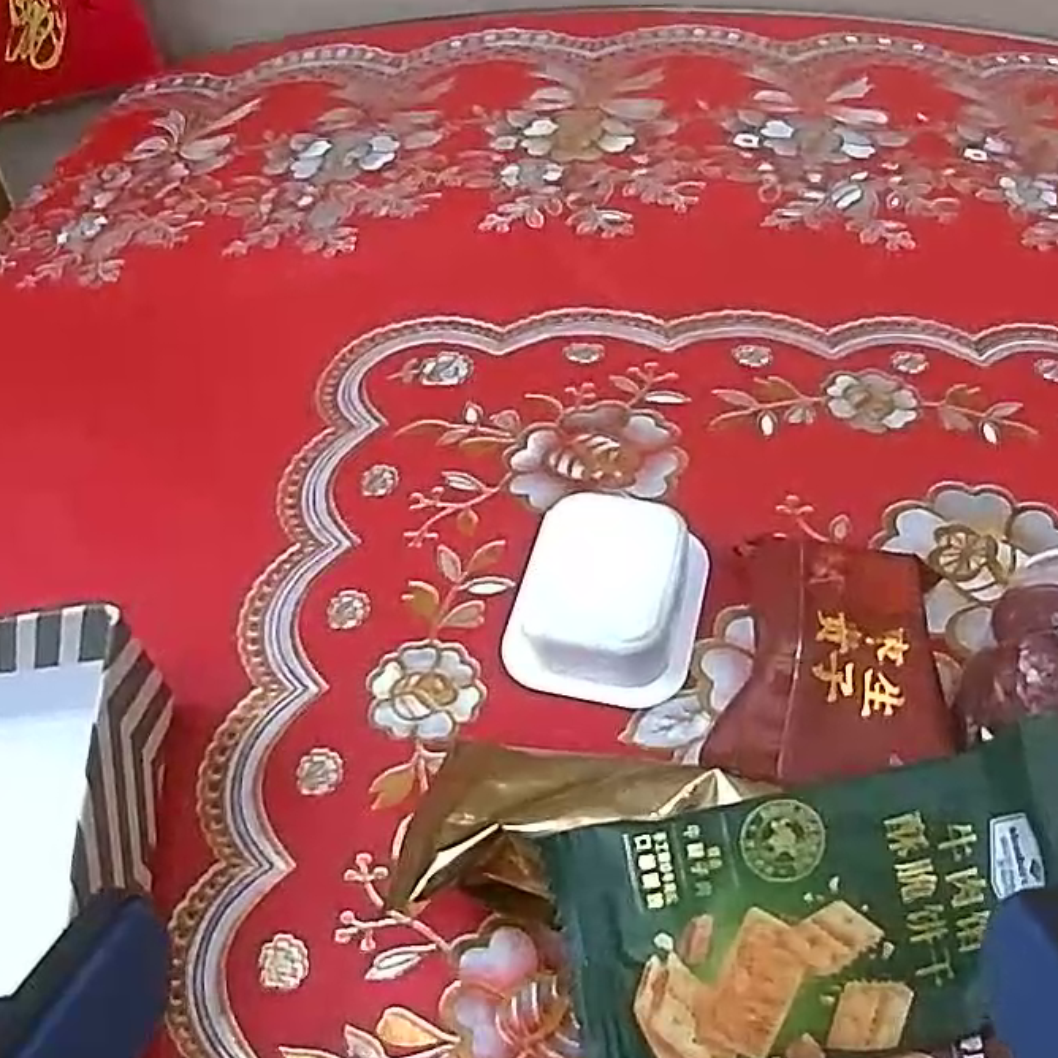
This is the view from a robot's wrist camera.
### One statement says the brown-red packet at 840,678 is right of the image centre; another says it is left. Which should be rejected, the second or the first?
the second

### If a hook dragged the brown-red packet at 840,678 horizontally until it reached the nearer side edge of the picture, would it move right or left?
right

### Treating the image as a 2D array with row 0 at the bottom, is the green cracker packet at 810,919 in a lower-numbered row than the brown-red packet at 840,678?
yes

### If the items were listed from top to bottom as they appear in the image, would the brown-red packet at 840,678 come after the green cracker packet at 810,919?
no

